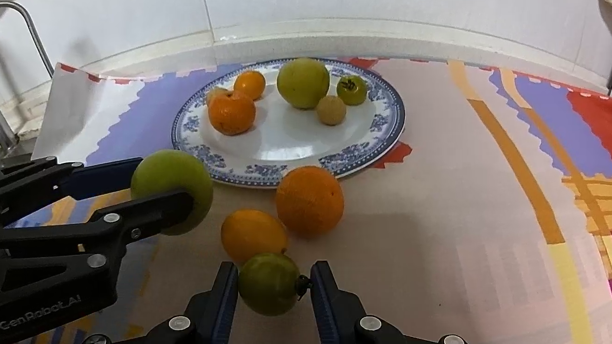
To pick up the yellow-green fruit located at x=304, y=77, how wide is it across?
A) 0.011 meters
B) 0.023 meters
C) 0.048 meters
C)
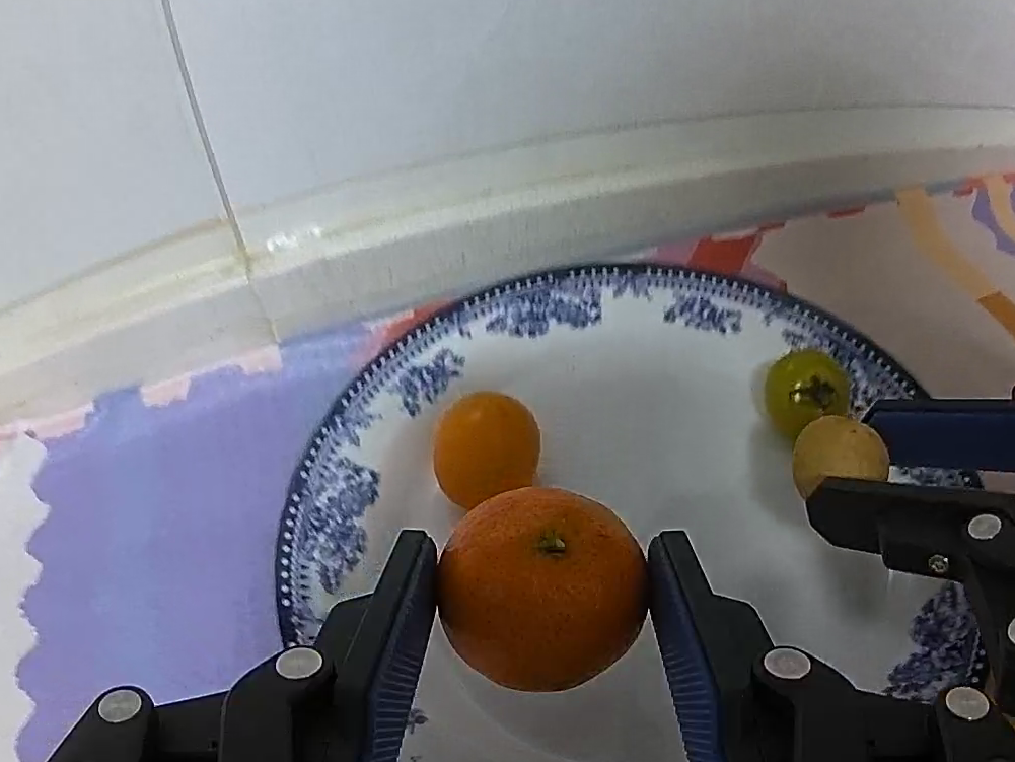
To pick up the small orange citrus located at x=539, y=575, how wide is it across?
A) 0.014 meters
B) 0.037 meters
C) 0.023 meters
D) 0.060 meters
B)
